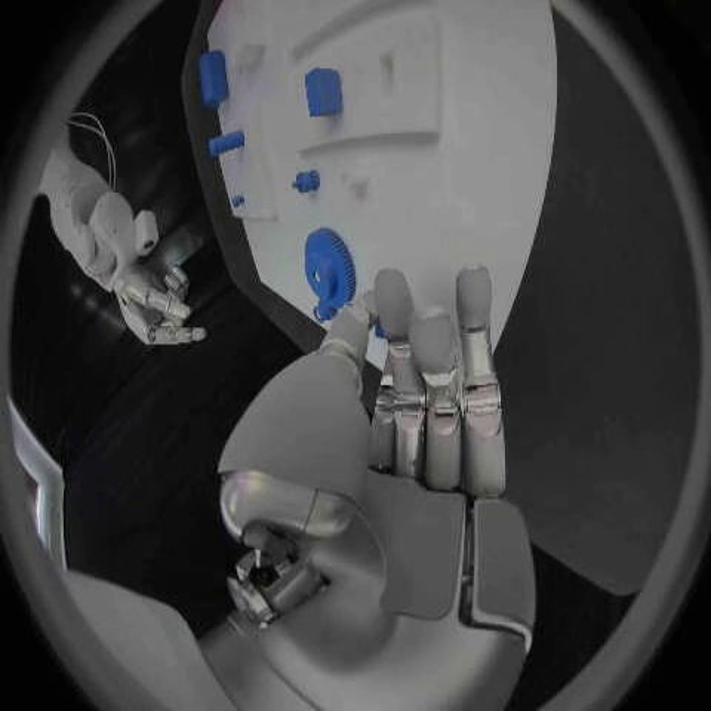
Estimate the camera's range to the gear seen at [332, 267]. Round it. 18 cm
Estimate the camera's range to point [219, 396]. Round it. 72 cm
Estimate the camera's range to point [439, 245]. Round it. 12 cm
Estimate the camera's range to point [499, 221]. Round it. 8 cm
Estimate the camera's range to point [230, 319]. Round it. 101 cm
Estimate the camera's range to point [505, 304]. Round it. 11 cm
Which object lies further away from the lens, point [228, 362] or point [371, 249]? point [228, 362]
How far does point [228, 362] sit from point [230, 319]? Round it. 29 cm
